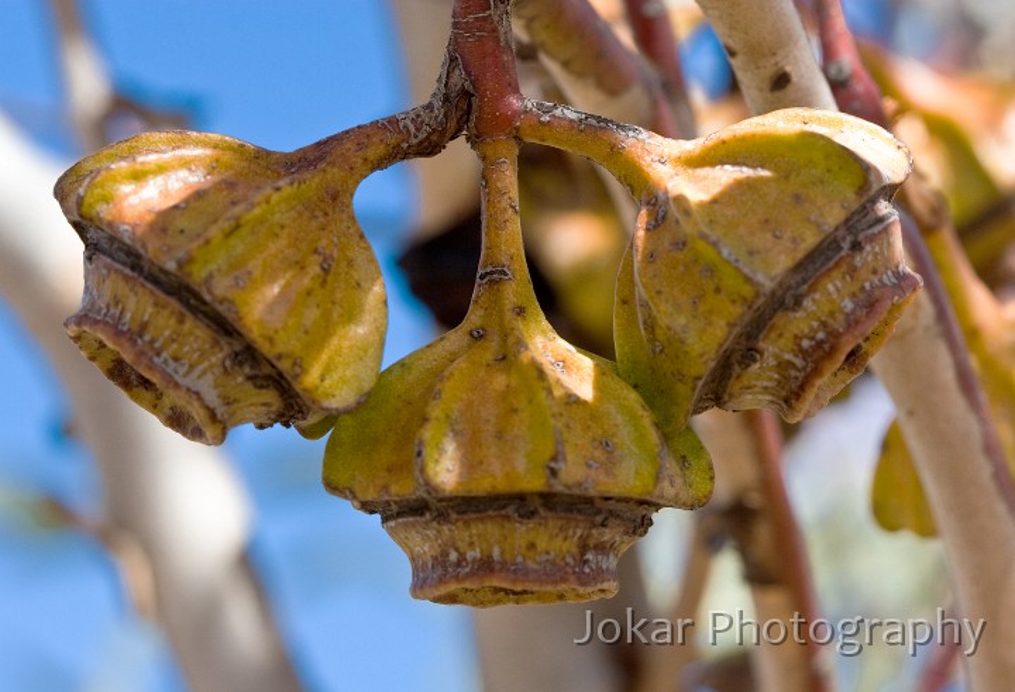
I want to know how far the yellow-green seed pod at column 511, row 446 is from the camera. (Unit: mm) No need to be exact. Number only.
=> 176
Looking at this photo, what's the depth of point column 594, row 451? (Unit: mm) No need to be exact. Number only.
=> 176
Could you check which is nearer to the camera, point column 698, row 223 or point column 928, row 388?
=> point column 698, row 223
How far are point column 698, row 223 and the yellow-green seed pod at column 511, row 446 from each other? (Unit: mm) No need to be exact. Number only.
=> 24
